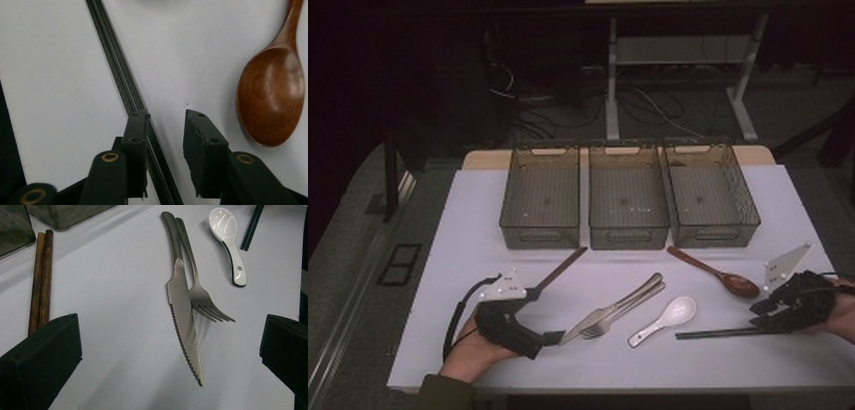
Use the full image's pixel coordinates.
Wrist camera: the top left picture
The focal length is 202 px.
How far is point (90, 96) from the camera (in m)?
0.137
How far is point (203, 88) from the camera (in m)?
0.135
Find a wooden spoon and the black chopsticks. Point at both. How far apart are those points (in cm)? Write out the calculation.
Wooden spoon: pixel (274, 87), depth ~ 12.7 cm
Black chopsticks: pixel (118, 69), depth ~ 13.9 cm
Difference across the image ~ 10.1 cm
Depth difference = 13.9 - 12.7 = 1.2 cm
Total distance = sqrt(difference across the image**2 + depth difference**2) = sqrt(10.1**2 + 1.2**2) = 10.2 cm
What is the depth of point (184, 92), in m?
0.135
